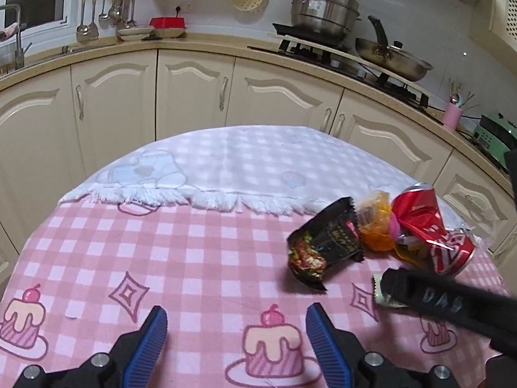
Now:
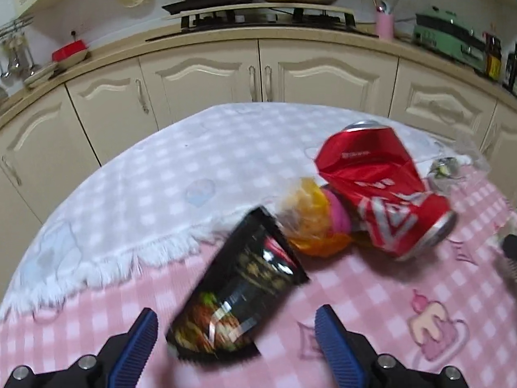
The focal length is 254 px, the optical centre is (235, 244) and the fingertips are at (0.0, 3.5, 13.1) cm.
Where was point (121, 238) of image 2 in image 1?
[228, 182]
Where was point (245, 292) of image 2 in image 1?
[330, 245]
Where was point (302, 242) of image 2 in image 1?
[368, 232]
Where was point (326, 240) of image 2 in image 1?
[384, 236]
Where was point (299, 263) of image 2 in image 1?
[361, 246]
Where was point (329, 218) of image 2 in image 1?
[389, 225]
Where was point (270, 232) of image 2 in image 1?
[350, 217]
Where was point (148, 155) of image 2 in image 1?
[249, 138]
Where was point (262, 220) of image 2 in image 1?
[347, 208]
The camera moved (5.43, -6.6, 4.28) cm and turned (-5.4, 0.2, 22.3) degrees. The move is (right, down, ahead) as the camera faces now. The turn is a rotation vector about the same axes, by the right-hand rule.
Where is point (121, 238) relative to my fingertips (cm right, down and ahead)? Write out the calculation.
Match in image 1: (228, 182)
Lens distortion: too large to triangulate
Estimated depth ≈ 18.3 cm
Right of the camera ≈ -8.8 cm
Down from the camera ≈ -0.5 cm
From the fingertips = (right, down, depth) − fingertips = (-8.8, -0.5, 18.3) − (0.0, 3.5, 13.1) = (-8.8, -4.0, 5.2) cm
Between the fingers? no
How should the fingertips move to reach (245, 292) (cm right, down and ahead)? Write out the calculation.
Match in image 1: (330, 245)
Lens distortion: small
Without the rotation = (330, 245) rotated by (5.4, -0.2, -22.3) degrees = (319, 185)
Shift in y = 185 − 292 = -107 px
Pixels from centre = 185 − 244 = -59 px
Depth = (focal length × move down − pixels from centre × move ahead) / shift = (254 × (-6.6) − (-59) × 4.28) / (-107) = (-1676.4 − (-252.52)) / (-107) = -1423.88 / (-107) = 13.3 cm
Right of the camera = (x − centre x) × depth / focal length = (245 − 235) × 13.3 / 254 = 0.5 cm
Down from the camera = (y − centre y) × depth / focal length = (292 − 244) × 13.3 / 254 = 2.5 cm
From the fingertips = (right, down, depth) − fingertips = (0.5, 2.5, 13.3) − (0.0, 3.5, 13.1) = (0.5, -1.0, 0.2) cm
Between the fingers? maybe
